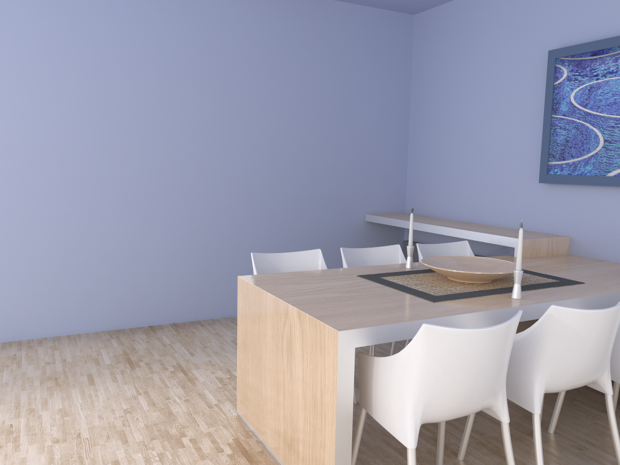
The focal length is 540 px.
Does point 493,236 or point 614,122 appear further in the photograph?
point 493,236

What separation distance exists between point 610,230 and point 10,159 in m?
3.98

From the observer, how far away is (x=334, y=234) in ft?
16.2

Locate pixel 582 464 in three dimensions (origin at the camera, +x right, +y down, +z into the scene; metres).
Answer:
(1.20, 1.02, 2.39)

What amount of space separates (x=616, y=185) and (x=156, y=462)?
299 cm

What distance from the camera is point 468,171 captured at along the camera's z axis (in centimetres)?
451

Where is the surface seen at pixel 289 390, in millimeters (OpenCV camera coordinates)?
(-84, 647, 2224)

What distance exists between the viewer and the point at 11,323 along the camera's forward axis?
382 centimetres

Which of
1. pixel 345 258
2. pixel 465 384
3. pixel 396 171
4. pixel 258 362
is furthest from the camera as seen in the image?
pixel 396 171

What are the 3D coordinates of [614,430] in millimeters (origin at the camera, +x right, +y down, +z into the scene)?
(1252, 817, 2237)

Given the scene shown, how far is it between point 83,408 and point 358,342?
1.71m

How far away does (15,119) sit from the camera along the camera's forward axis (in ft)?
12.1

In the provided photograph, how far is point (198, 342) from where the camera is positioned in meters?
3.91

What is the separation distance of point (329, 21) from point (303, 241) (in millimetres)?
1913

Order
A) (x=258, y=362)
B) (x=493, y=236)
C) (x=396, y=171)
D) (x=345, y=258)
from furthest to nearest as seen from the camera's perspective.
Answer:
(x=396, y=171) > (x=493, y=236) > (x=345, y=258) > (x=258, y=362)

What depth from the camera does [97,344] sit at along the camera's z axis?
12.5 feet

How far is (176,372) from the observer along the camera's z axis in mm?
3328

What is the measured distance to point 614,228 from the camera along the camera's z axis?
3412 mm

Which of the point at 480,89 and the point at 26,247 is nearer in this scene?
the point at 26,247

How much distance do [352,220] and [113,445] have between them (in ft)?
10.0

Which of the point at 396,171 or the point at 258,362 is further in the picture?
the point at 396,171

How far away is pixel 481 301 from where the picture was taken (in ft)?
7.58

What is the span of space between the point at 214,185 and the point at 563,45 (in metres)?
2.73
